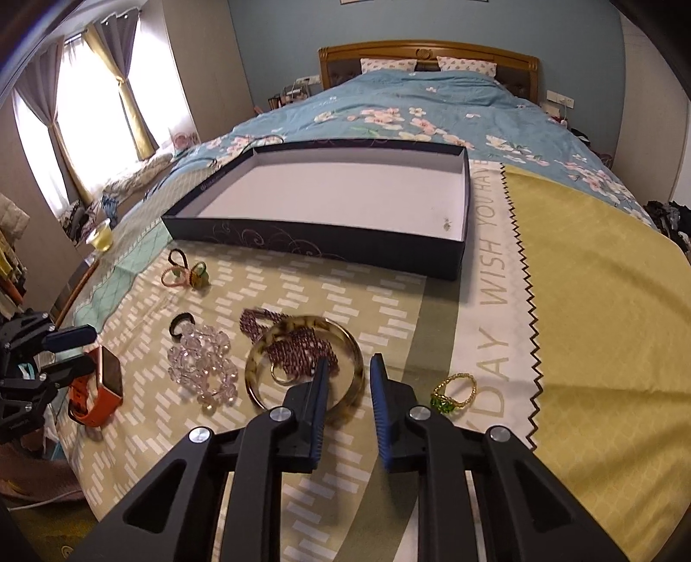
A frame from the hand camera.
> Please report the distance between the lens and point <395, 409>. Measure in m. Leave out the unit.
0.081
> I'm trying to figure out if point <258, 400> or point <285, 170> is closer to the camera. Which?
point <258, 400>
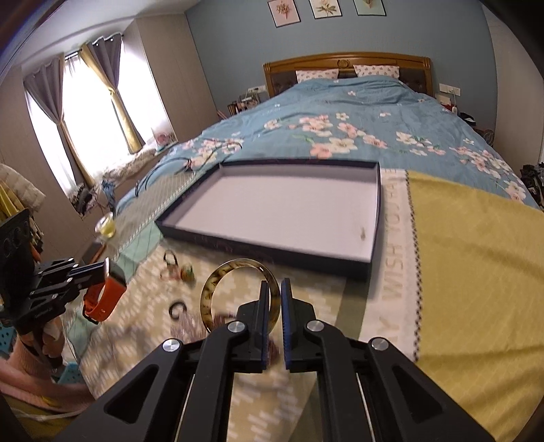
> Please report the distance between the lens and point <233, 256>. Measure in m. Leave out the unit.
0.241
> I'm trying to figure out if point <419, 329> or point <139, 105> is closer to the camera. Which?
point <419, 329>
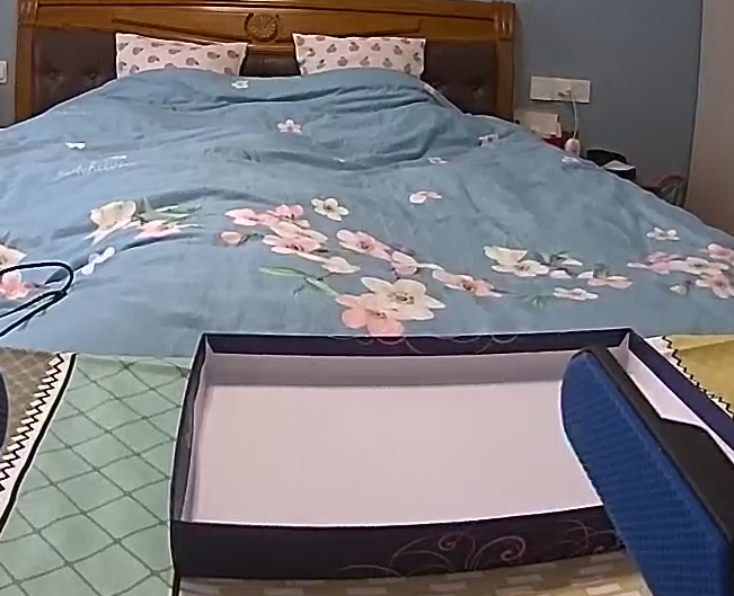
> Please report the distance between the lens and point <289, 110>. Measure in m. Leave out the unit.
1.963
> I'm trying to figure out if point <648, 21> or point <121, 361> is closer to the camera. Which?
point <121, 361>
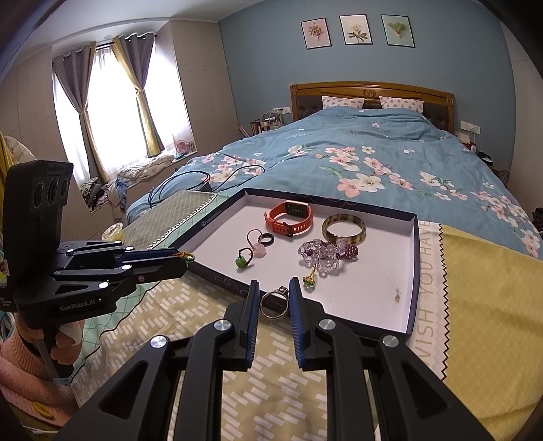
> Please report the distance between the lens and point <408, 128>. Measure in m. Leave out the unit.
1.201
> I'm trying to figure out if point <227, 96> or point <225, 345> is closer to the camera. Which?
point <225, 345>
